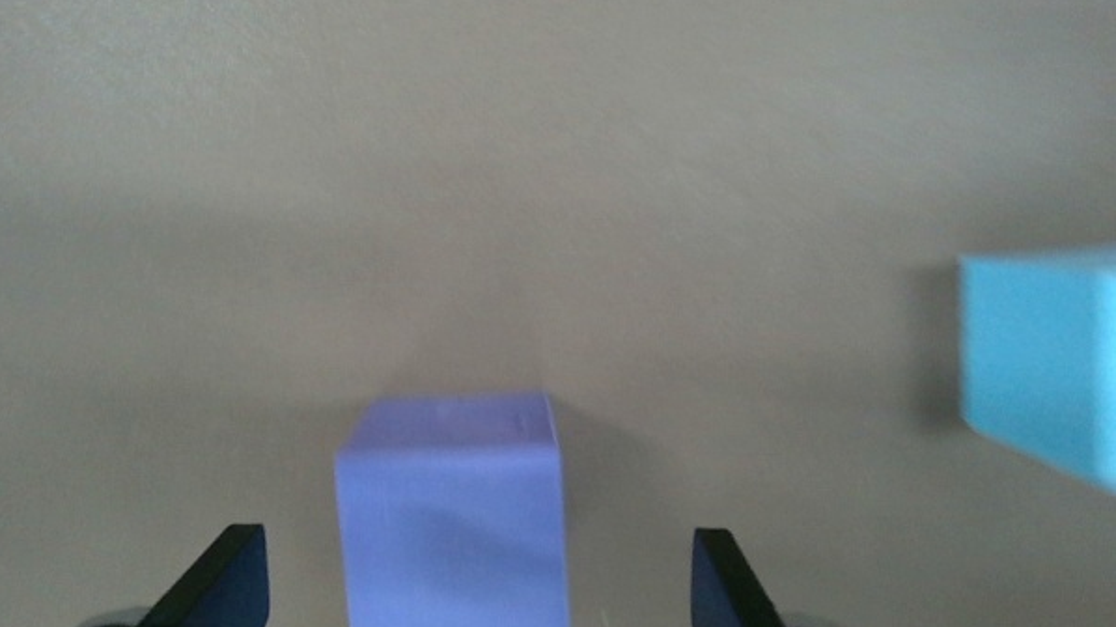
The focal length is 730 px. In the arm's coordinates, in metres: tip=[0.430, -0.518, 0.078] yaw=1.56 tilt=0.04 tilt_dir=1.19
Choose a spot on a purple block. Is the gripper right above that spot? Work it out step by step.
Purple block: pixel (450, 497)
Where the gripper would land: (481, 518)
Error right in the image ≈ -0.008 m
Error up in the image ≈ 0.006 m
Image right, in the arm's axes = (cos(yaw), sin(yaw)) = (cos(1.56), sin(1.56)) = (0.011, 1.000)
Image up, in the arm's axes = (-sin(yaw), cos(yaw)) = (-1.000, 0.011)
Move = error right × image right + error up × image up = -0.008 × (0.011, 1.000) + 0.006 × (-1.000, 0.011) = (-0.006, -0.008) m
New position = tip + move = (0.430, -0.518) + (-0.006, -0.008) = (0.424, -0.526) m
Length of the move = √((-0.006)² + (-0.008)²) = 0.010 m
Lined up (within 0.02 m)? 0.010 < 0.02, so yes
